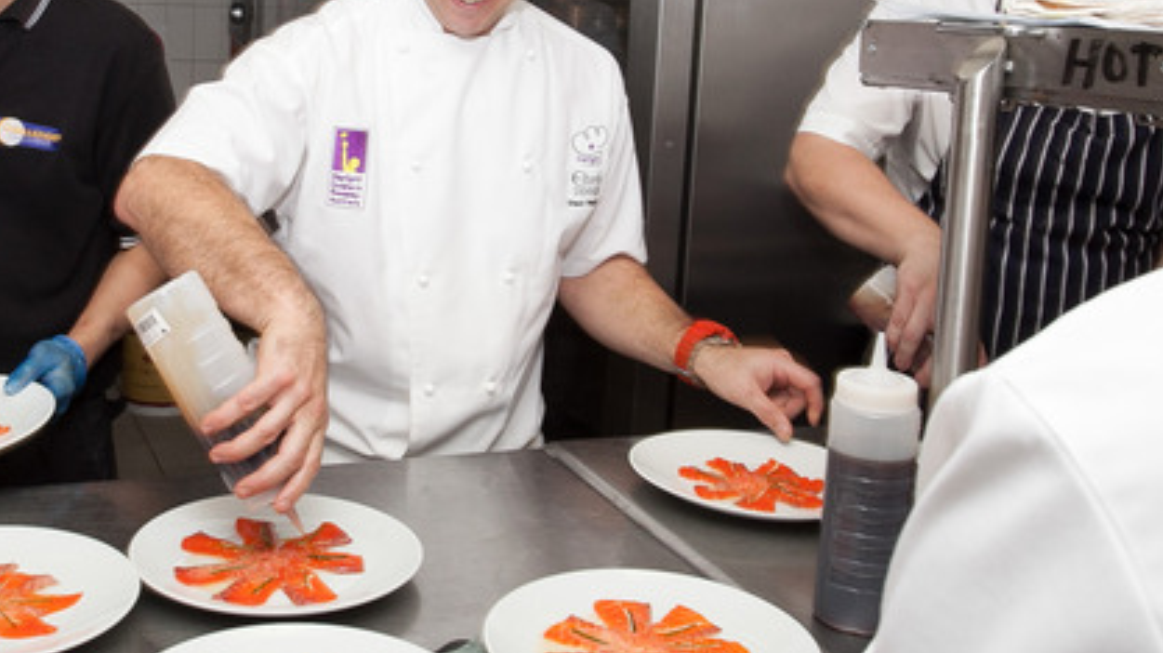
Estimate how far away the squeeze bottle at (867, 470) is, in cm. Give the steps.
Endpoints: (884, 338), (847, 635)
Real size ≈ 27.6 cm
Size in the image = √((884 − 847)² + (635 − 338)²) = 299 px
Focal length ≈ 1340 px
Distance = focal length × real size / size in the image = 1340 × 27.6 / 299 = 123.7 cm
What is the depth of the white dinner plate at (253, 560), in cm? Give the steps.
Endpoints: (128, 558), (424, 552)
Real size ≈ 31.0 cm
Size in the image = √((424 − 128)² + (558 − 552)²) = 296 px
Distance = focal length × real size / size in the image = 1340 × 31.0 / 296 = 140.3 cm
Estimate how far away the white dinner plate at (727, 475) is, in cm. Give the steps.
Endpoints: (627, 459), (824, 484)
Real size ≈ 26.1 cm
Size in the image = √((824 − 627)² + (484 − 459)²) = 199 px
Distance = focal length × real size / size in the image = 1340 × 26.1 / 199 = 175.7 cm
